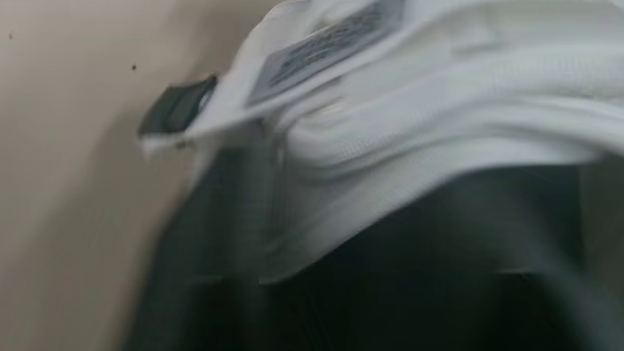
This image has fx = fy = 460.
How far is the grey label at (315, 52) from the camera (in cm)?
8.9
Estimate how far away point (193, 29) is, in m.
0.186
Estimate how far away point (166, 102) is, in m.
0.116
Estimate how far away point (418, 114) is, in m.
0.070
